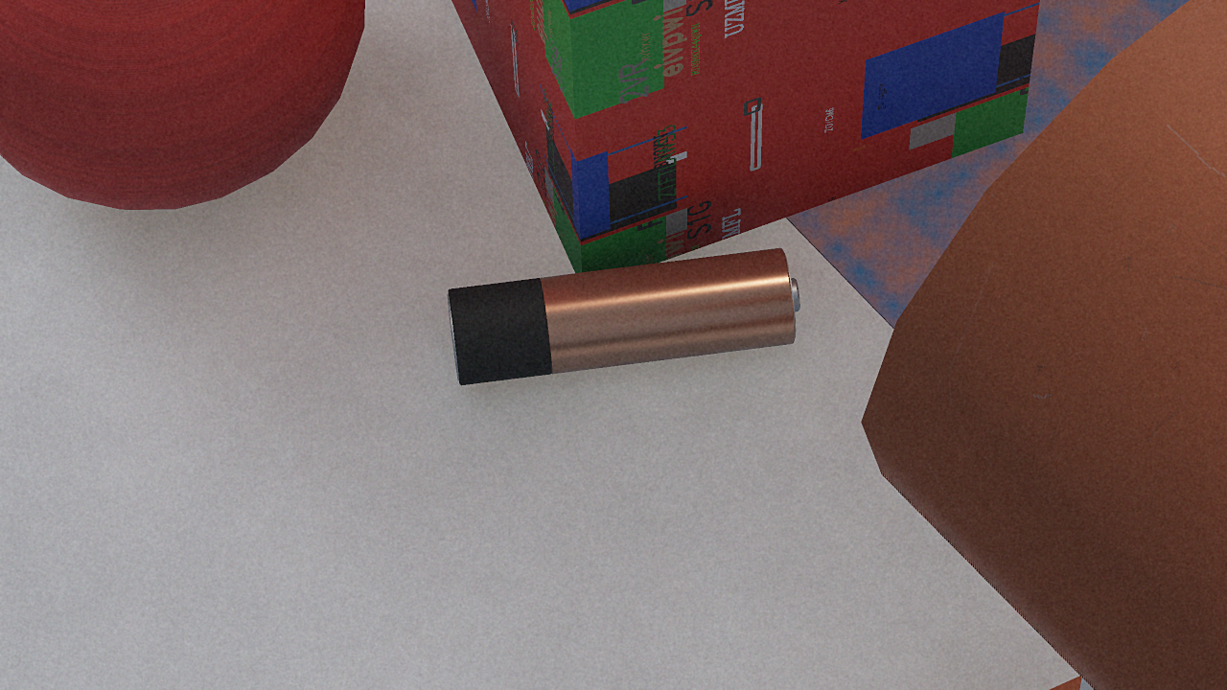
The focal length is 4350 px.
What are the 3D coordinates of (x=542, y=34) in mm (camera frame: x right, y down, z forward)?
(-10, -43, 608)

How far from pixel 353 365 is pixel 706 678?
73 mm

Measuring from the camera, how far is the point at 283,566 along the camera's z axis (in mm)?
630

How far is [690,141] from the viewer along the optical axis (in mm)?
624

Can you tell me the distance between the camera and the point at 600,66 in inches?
23.50

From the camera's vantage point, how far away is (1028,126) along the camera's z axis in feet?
2.174

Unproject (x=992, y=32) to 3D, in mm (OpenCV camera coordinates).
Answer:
(55, -45, 631)

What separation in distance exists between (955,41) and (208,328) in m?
0.119

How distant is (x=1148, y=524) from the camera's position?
0.408m

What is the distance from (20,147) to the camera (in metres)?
0.627

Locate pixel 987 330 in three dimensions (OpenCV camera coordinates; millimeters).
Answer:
(36, -1, 416)

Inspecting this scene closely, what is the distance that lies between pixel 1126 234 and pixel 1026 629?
8.72 inches

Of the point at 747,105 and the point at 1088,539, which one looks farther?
the point at 747,105

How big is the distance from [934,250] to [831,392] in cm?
2.8

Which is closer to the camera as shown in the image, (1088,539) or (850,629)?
(1088,539)

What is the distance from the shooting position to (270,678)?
622mm

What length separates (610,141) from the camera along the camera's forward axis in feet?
2.018

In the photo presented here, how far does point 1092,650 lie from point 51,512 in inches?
9.77

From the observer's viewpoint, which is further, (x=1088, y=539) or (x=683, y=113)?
(x=683, y=113)

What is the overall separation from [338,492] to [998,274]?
0.236 m

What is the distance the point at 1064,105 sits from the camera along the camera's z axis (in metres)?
0.664
